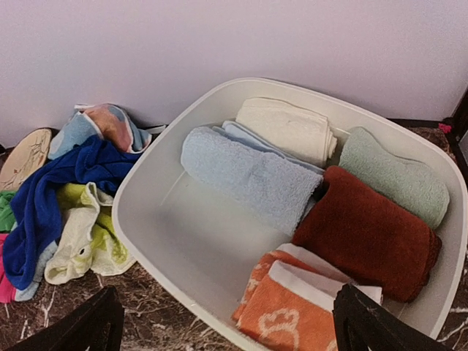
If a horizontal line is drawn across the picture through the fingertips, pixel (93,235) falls above it.
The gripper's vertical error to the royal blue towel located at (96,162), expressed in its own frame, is 4.6 cm down.
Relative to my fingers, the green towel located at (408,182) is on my right.
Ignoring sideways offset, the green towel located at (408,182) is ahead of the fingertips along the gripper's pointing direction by 13.8 cm.
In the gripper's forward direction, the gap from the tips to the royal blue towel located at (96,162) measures 26.4 cm.
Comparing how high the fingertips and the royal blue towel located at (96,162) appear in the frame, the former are lower.
